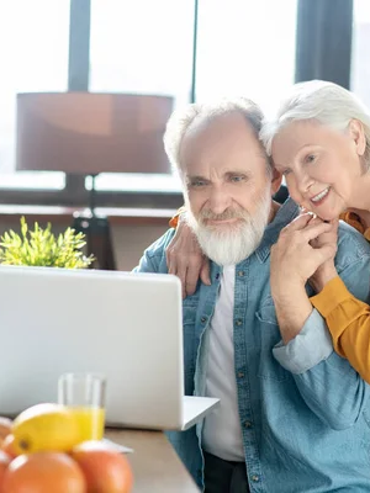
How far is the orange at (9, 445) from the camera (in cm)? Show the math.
Edges: (7, 435), (14, 457)
True size ~ 2.6 cm
Size in pixels = sqrt((14 - 7)**2 + (457 - 435)**2) = 23 px
Focal length ~ 980 px
Depth = focal length * true size / size in pixels = 980 * 2.6 / 23 = 110.8 cm
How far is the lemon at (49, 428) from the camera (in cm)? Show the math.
Edges: (11, 429), (78, 429)
True size ~ 7.4 cm
Size in pixels = 78 - 11 = 67 px
Depth = focal length * true size / size in pixels = 980 * 7.4 / 67 = 108.2 cm
